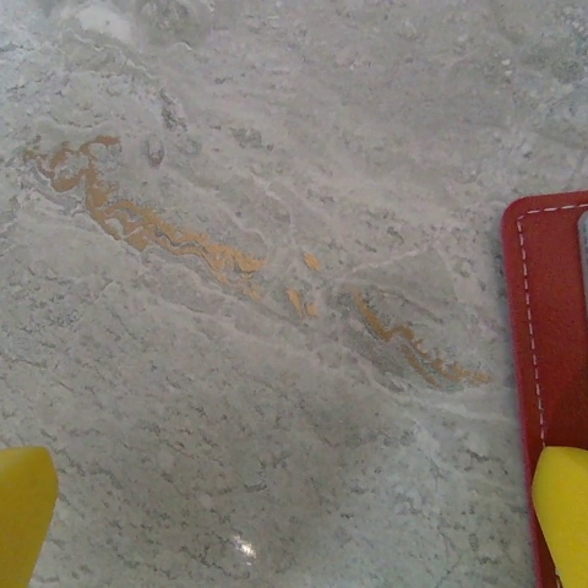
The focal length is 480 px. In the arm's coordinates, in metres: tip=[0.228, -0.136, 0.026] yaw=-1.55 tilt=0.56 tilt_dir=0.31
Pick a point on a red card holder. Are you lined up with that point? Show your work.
Red card holder: pixel (545, 290)
Going straight down, the gripper lands at: (304, 458)
Gap right in the image ≈ 0.050 m
Gap up in the image ≈ 0.036 m
Image right, in the arm's axes = (cos(yaw), sin(yaw)) = (cos(-1.55), sin(-1.55)) = (0.021, -1.000)
Image up, in the arm's axes = (-sin(yaw), cos(yaw)) = (1.000, 0.021)
Move = gap right × image right + gap up × image up = 0.050 × (0.021, -1.000) + 0.036 × (1.000, 0.021) = (0.037, -0.049) m
Target = tip + move = (0.228, -0.136) + (0.037, -0.049) = (0.265, -0.185) m
Length of the move = √(0.037² + (-0.049)²) = 0.061 m
Lined up (within 0.02 m)? 0.061 ≥ 0.02, so no
